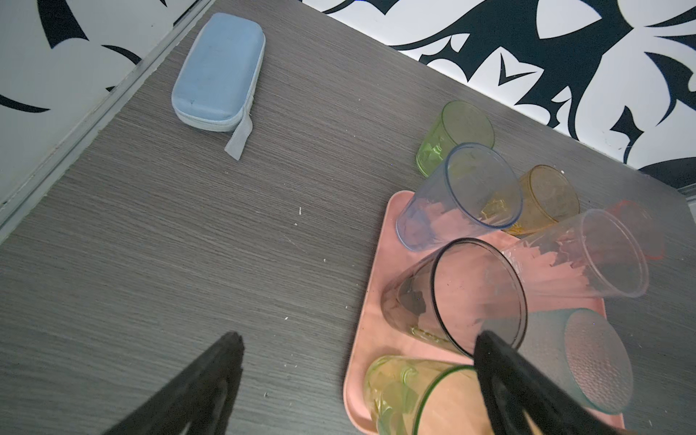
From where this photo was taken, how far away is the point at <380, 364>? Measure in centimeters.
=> 25.1 centimeters.
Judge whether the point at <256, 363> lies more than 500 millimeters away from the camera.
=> No.
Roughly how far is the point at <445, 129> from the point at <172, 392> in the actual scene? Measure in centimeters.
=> 32.7 centimeters.
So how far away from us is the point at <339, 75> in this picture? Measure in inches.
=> 16.6 inches.
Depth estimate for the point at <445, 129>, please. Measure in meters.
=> 0.312 meters.
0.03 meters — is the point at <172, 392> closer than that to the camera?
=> No.
